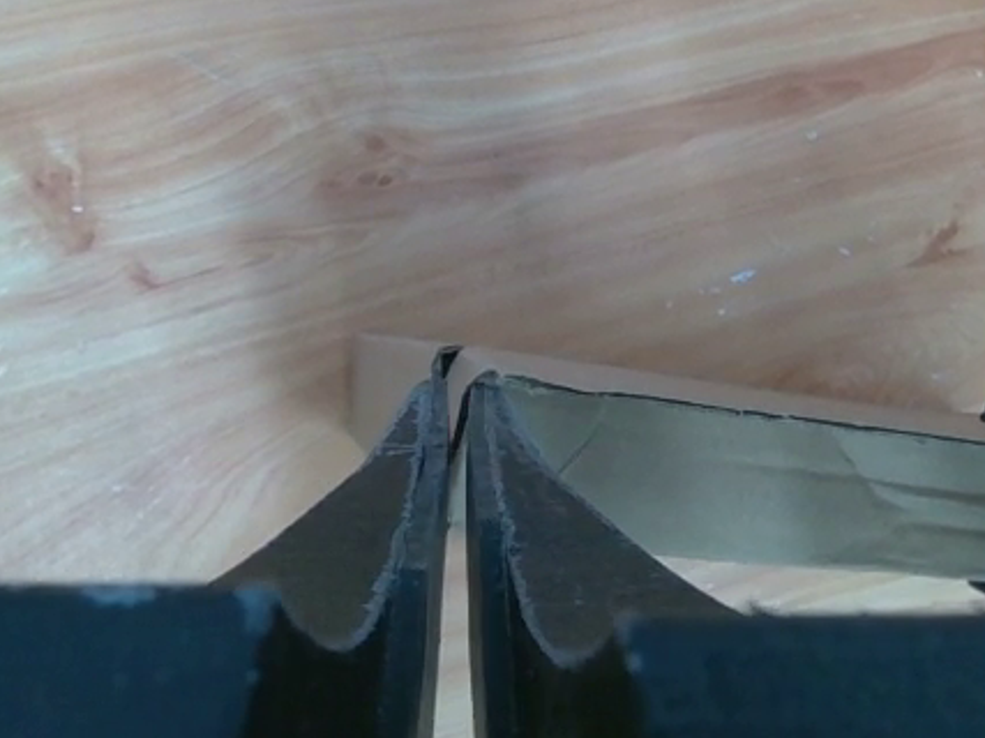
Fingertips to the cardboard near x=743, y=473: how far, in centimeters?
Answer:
Approximately 5.9 centimeters.
